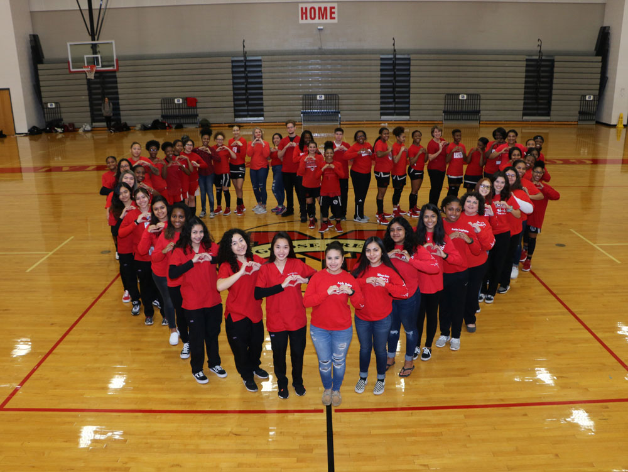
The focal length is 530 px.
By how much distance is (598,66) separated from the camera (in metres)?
22.7

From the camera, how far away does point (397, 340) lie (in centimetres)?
521

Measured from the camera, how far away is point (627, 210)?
10742mm

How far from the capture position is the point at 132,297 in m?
6.73

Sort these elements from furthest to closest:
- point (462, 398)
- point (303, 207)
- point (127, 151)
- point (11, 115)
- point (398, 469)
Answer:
point (11, 115)
point (127, 151)
point (303, 207)
point (462, 398)
point (398, 469)

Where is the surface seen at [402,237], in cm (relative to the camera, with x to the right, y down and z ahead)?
(83, 2, 495)

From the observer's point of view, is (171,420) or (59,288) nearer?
(171,420)

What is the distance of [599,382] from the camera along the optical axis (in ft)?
17.1

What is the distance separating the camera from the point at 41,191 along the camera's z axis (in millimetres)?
13211

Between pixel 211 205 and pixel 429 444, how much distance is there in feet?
24.1

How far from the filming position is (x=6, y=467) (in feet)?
13.9

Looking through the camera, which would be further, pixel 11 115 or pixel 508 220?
pixel 11 115

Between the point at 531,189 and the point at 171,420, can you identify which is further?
the point at 531,189

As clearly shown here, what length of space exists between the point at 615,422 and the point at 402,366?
1.97m

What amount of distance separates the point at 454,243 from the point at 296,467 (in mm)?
2726

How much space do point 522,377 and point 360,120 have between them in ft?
65.1

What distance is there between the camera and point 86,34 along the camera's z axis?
23531mm

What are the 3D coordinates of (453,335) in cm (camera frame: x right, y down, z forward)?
(154, 110, 584)

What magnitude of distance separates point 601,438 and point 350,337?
2262 millimetres

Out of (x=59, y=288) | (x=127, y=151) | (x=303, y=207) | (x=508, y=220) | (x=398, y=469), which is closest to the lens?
(x=398, y=469)

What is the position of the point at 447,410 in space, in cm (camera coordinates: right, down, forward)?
(123, 160, 488)

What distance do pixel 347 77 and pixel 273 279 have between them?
20263 millimetres

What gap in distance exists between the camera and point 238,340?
4914mm
